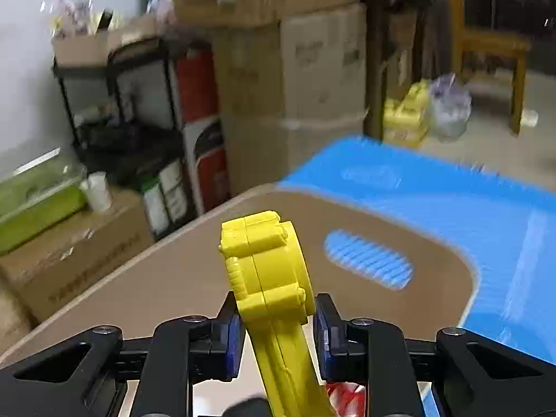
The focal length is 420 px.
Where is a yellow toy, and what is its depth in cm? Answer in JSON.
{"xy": [269, 263], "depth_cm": 11.9}
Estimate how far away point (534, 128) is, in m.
1.772
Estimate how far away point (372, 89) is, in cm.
129.0
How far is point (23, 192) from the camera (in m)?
0.895
